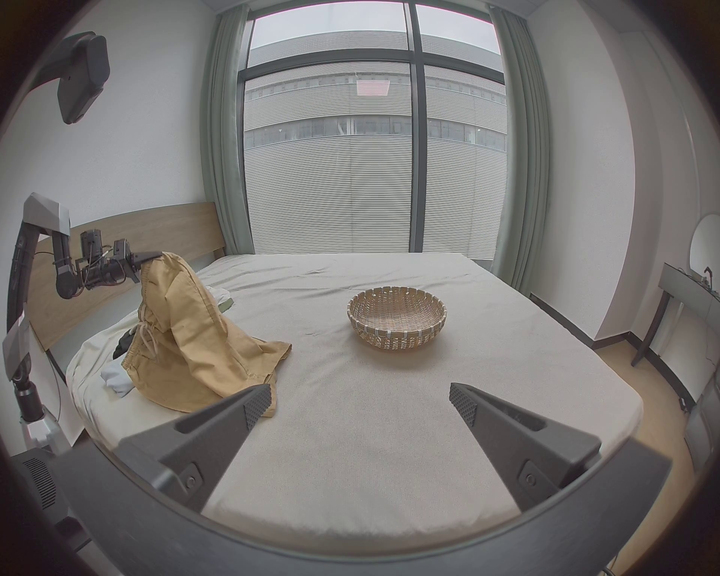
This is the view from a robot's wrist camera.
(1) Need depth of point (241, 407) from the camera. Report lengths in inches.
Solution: About 2.6 in.
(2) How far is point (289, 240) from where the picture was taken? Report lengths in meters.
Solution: About 1.554 m from the camera.
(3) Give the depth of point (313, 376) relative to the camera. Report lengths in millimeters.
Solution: 410 mm or so.
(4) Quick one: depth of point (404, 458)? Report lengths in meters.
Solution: Roughly 0.240 m.
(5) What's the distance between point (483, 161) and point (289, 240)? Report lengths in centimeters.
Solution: Somewhere around 168.5 cm.
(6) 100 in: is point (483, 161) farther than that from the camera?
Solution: no
